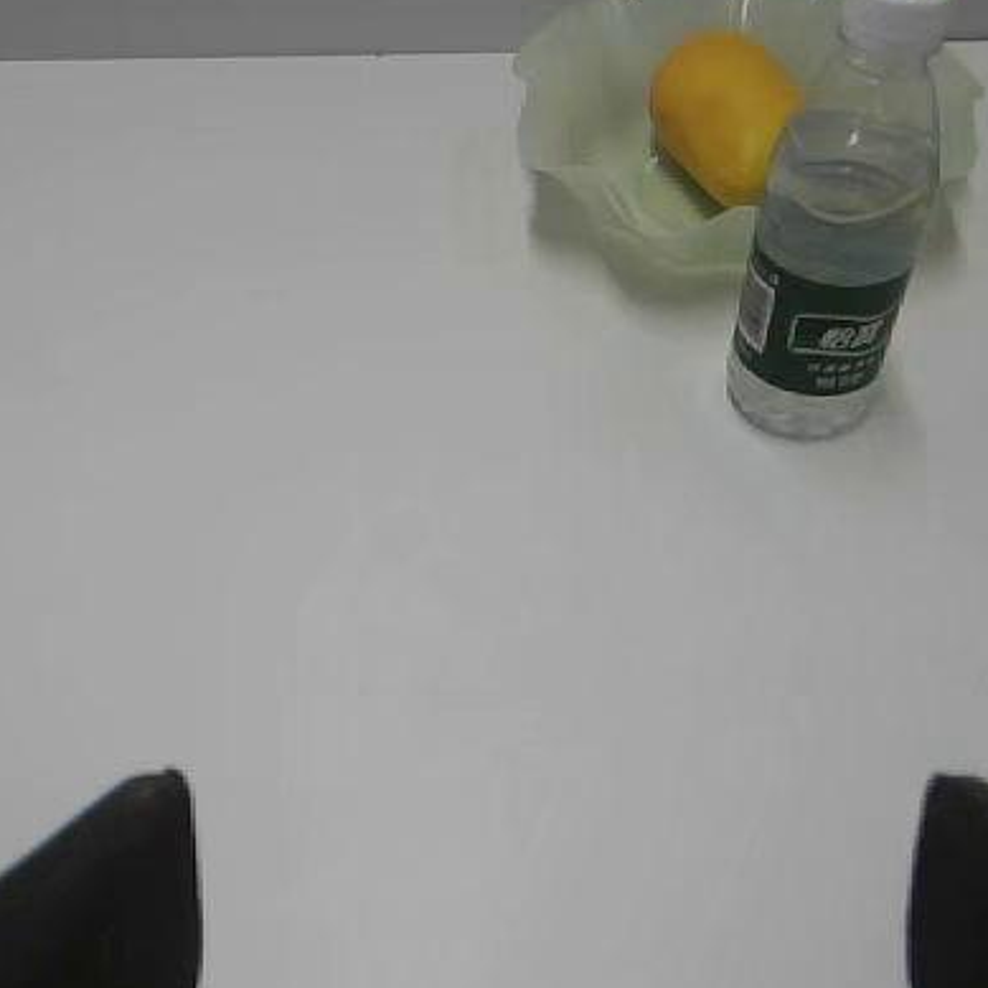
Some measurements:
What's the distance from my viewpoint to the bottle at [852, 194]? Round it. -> 41 centimeters
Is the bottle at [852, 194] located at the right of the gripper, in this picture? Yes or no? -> Yes
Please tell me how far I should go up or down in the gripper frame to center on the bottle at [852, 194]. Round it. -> 3 centimeters up
